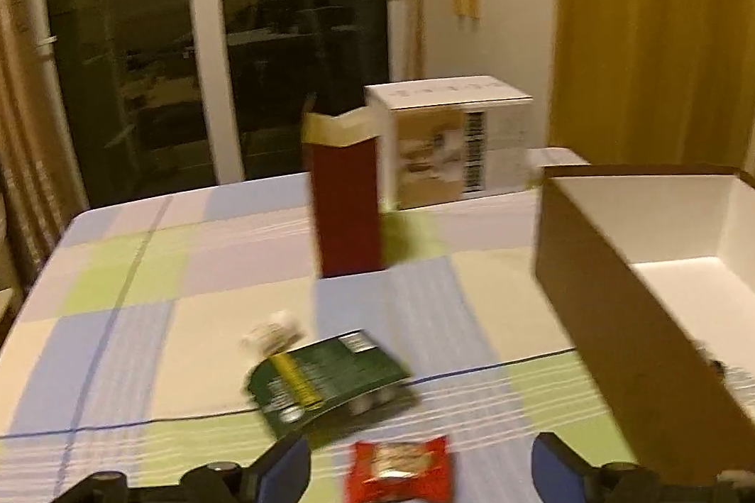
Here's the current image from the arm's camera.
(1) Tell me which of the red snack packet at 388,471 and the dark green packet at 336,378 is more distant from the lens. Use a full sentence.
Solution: Of the red snack packet at 388,471 and the dark green packet at 336,378, the camera is farther from the dark green packet.
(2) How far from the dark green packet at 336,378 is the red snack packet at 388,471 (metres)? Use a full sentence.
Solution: The red snack packet at 388,471 and the dark green packet at 336,378 sit about 0.089 m from each other.
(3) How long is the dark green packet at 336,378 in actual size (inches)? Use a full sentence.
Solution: The physical length of the dark green packet at 336,378 comes to roughly 4.3 in.
